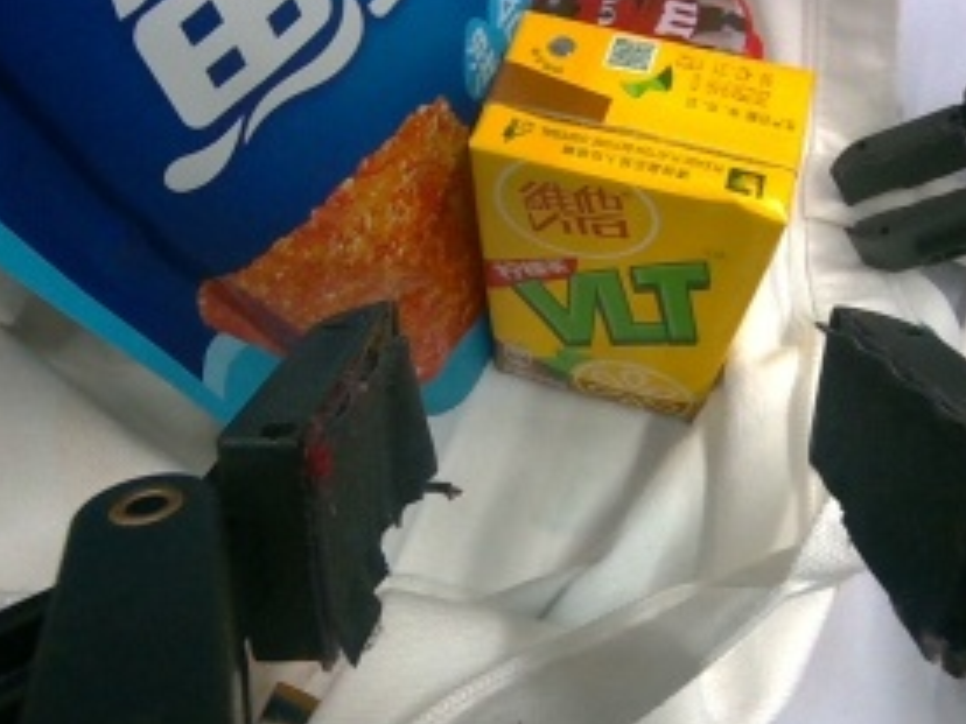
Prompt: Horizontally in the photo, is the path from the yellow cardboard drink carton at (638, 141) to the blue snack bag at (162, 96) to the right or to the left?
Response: Left.

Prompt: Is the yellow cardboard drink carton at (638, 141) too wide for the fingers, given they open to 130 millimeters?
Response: No.

